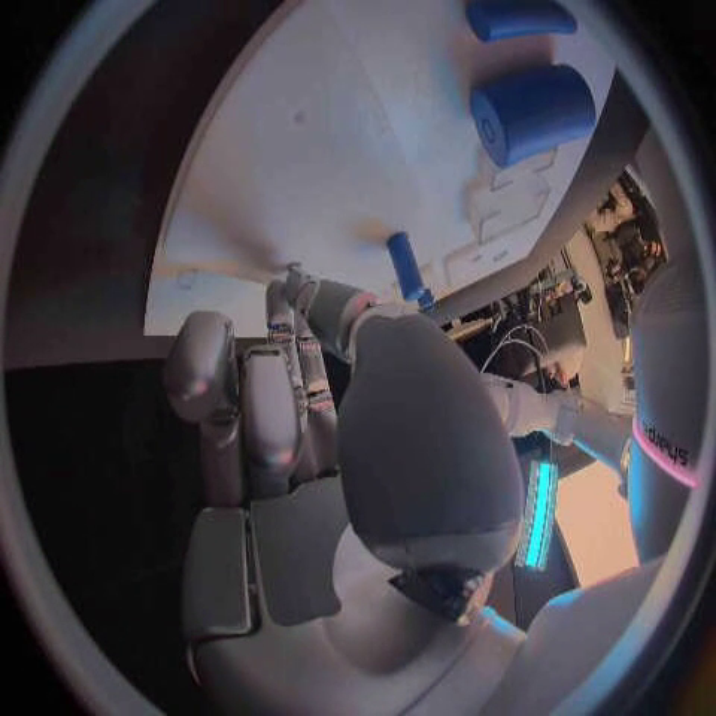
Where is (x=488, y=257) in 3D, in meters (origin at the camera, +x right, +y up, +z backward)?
(0.178, 0.106, -0.219)

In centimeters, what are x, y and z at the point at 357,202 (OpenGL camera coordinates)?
(0.2, 7.2, -10.4)

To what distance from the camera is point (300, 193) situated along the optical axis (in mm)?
87

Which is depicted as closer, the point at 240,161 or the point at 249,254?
the point at 240,161

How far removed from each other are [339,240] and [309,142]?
0.066 meters

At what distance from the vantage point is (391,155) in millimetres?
81

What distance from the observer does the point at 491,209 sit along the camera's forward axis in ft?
0.372

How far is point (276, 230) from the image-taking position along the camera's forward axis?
0.102 metres

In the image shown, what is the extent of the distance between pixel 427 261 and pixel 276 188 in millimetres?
169

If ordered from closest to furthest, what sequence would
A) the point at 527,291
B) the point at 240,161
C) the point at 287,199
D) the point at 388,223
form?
1. the point at 240,161
2. the point at 287,199
3. the point at 388,223
4. the point at 527,291

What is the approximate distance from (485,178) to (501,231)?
0.295 feet

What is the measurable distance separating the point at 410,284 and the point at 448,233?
81mm

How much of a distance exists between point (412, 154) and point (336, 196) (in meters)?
0.045

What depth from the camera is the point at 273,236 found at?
10.5cm

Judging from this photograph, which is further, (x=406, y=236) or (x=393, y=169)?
(x=406, y=236)

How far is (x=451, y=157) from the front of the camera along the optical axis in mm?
86

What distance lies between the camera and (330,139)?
0.218 ft

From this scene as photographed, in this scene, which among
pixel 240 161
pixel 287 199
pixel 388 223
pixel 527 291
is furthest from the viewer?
pixel 527 291

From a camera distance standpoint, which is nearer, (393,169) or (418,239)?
(393,169)

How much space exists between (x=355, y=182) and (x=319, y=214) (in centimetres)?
2.5

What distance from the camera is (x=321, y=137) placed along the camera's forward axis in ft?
0.212

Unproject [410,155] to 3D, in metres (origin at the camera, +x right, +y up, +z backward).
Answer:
(0.030, 0.085, -0.083)

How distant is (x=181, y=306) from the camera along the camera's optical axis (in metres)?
0.121
